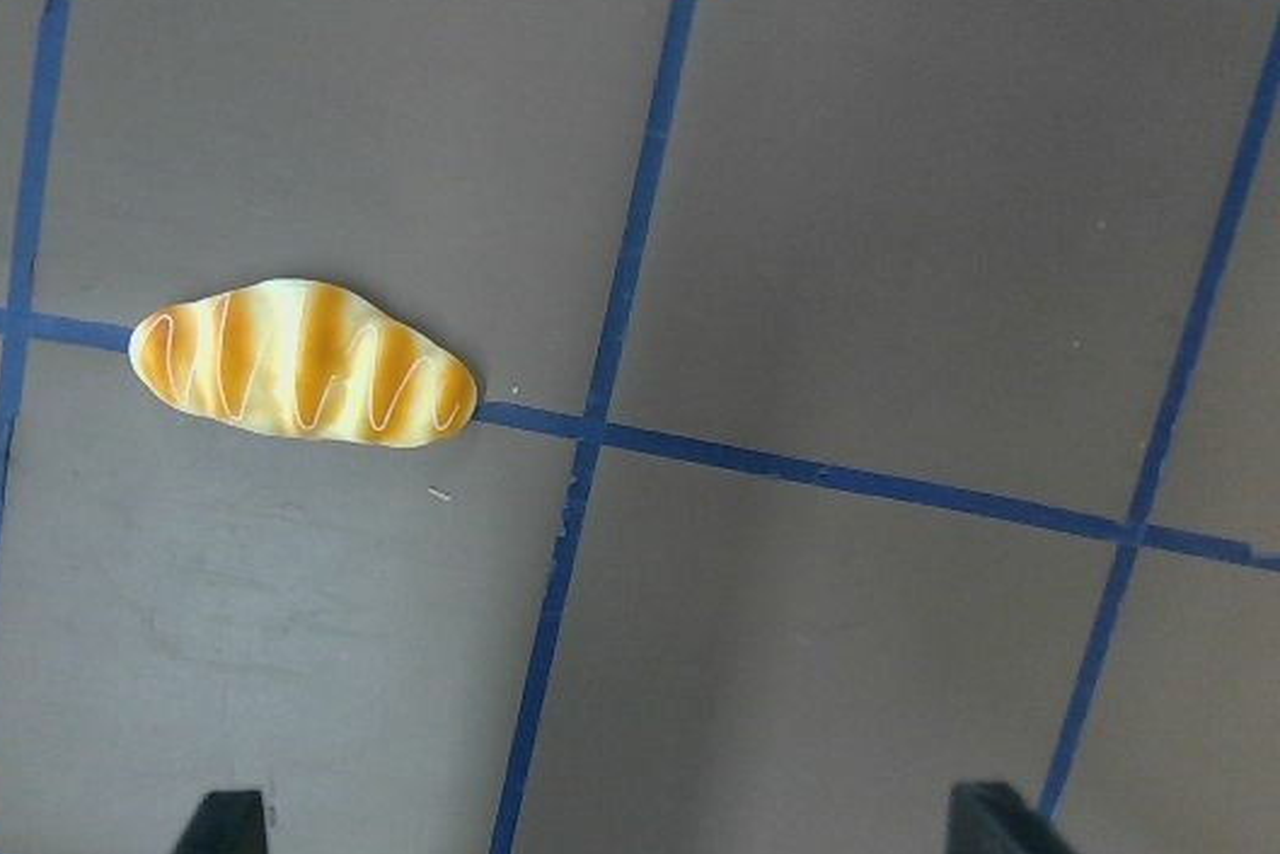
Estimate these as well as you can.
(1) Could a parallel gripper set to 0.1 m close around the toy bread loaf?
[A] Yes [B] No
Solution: A
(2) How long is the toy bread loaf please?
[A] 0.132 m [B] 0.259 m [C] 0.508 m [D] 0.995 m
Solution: A
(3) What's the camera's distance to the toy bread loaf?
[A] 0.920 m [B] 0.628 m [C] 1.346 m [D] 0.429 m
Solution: D
